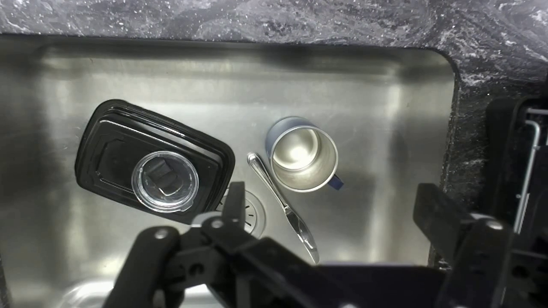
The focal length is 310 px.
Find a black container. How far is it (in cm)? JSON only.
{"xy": [107, 158], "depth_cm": 42.9}
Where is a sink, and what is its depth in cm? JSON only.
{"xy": [368, 128], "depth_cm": 50.4}
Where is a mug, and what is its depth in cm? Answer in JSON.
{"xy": [302, 155], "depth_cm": 49.5}
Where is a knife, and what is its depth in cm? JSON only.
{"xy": [285, 208], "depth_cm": 51.5}
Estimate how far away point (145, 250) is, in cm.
9.9
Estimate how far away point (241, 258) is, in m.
0.093
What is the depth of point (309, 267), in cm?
8.7
